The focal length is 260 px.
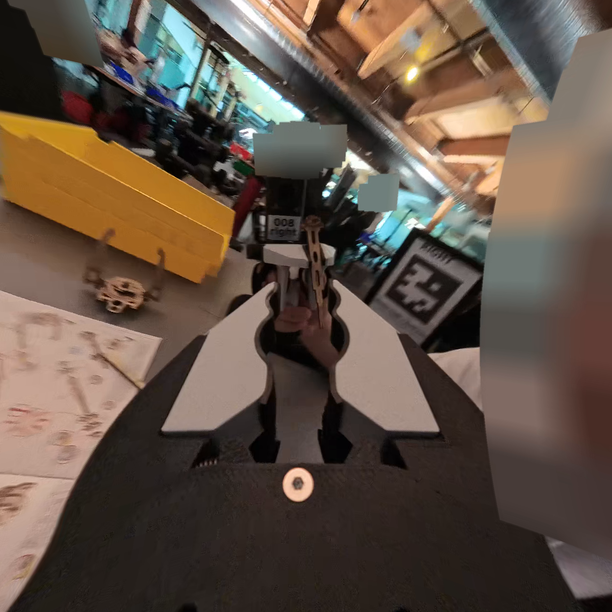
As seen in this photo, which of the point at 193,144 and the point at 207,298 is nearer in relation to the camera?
the point at 207,298

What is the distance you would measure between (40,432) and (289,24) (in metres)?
6.44

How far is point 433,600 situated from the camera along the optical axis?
38mm

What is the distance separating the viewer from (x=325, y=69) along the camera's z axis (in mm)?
4675

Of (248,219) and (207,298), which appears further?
(248,219)

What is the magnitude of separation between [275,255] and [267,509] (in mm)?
176

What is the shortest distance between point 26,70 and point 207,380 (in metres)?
1.18

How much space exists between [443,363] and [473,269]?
0.37 meters

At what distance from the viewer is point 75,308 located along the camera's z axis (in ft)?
0.89

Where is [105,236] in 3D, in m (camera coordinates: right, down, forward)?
(-0.211, -0.074, 0.271)

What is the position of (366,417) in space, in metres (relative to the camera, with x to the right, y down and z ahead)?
(0.016, 0.029, 0.066)

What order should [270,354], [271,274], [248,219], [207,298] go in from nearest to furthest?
[271,274], [270,354], [207,298], [248,219]

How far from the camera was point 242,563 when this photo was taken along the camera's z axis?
1.61 inches

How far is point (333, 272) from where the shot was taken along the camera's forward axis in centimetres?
482.5

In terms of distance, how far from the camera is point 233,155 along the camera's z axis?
7.194ft

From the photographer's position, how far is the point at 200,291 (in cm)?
43.4

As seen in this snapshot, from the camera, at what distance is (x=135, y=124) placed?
3917 mm
